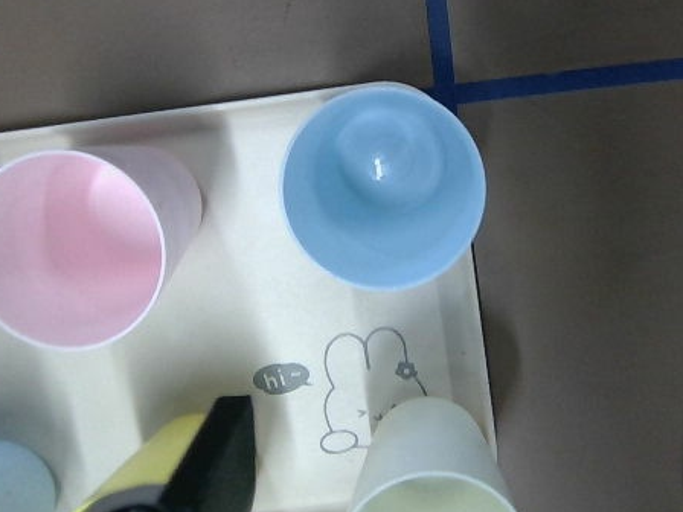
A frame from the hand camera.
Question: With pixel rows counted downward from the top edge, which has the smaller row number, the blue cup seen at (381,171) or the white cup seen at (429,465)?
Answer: the blue cup

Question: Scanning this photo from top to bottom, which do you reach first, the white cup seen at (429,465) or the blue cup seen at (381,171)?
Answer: the blue cup

